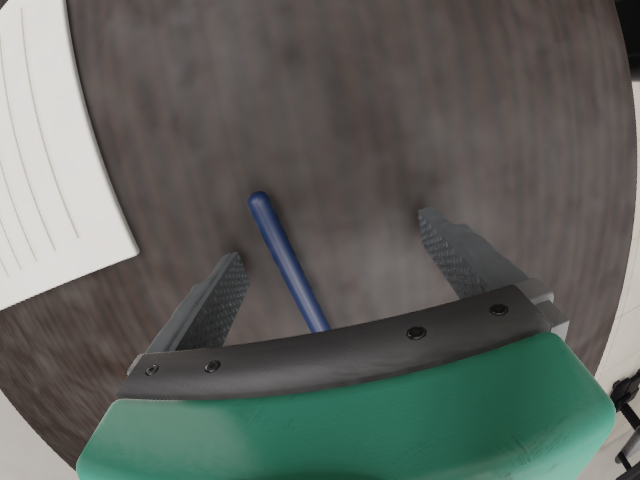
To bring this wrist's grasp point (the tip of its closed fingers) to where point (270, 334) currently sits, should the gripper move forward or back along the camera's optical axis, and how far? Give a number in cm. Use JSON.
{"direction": "forward", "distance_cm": 3.8}

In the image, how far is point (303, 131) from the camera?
0.563ft

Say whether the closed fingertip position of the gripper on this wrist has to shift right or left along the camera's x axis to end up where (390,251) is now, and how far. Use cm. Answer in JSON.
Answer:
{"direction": "right", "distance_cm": 3.9}

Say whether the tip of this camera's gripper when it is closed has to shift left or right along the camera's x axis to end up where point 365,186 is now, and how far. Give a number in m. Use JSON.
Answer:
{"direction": "right", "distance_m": 0.021}

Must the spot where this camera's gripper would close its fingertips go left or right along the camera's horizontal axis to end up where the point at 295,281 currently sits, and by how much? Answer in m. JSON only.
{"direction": "left", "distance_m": 0.021}

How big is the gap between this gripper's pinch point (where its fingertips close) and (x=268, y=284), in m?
0.053

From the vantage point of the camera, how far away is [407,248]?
196 millimetres

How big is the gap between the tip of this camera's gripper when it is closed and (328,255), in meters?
0.014

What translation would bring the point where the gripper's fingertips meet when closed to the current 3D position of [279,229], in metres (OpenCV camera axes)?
(-0.030, -0.012, -0.003)

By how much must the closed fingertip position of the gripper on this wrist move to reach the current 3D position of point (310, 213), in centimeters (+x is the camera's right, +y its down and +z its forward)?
(-1.2, -2.2, 0.4)

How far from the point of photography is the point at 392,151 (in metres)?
0.174

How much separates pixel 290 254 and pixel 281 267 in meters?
0.010

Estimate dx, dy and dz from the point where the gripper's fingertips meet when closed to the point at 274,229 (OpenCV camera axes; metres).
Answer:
(-0.033, -0.012, -0.005)

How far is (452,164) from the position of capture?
0.175 m

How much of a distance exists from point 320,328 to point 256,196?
97 millimetres

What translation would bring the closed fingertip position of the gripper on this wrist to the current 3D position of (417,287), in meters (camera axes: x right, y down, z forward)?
(0.061, 0.027, 0.020)

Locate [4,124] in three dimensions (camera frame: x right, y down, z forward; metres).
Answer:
(-0.276, -0.101, 0.156)

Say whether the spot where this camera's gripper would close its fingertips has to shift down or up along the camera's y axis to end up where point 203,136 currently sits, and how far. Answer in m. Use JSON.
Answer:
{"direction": "up", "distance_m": 0.069}

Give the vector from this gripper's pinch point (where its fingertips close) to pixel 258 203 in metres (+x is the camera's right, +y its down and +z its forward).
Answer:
(-0.041, -0.026, -0.011)
